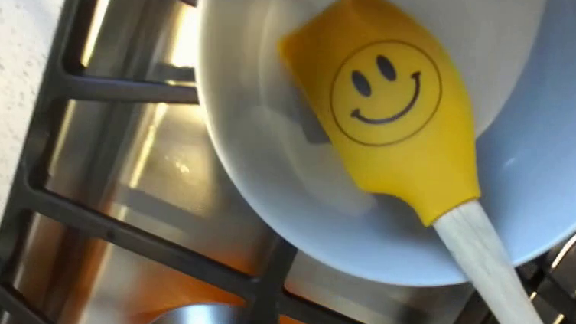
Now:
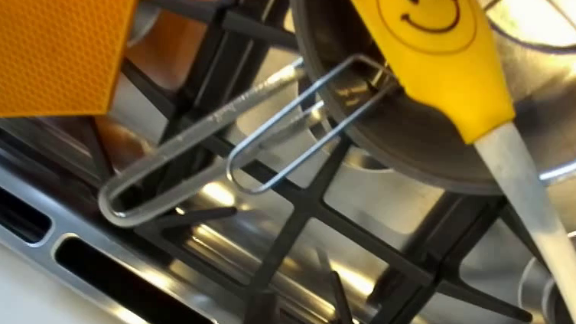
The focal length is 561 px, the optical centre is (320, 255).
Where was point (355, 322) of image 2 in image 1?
out of view
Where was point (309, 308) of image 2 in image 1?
out of view
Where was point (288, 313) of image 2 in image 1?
out of view
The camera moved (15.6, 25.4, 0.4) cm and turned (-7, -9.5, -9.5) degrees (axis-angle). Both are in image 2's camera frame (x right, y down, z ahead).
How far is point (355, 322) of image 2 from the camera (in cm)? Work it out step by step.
Match in image 1: out of view, so can't triangulate
Estimated depth ≈ 46.4 cm
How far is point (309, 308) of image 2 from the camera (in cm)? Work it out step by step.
Match in image 1: out of view, so can't triangulate
Estimated depth ≈ 46.7 cm
